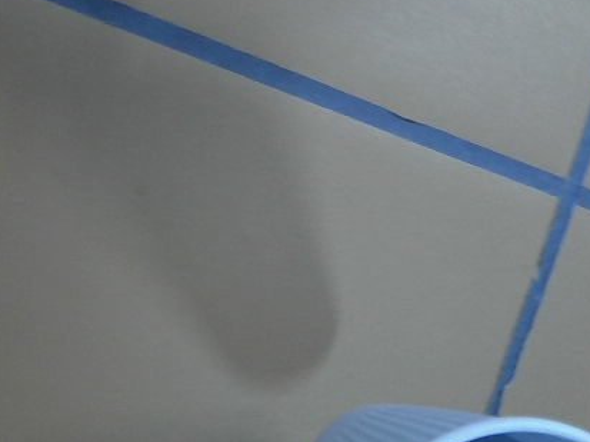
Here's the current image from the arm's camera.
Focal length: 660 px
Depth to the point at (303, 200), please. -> 300 mm
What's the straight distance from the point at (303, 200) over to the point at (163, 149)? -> 66 mm
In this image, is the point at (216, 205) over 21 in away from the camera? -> nope
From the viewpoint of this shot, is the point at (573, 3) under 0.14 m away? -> nope
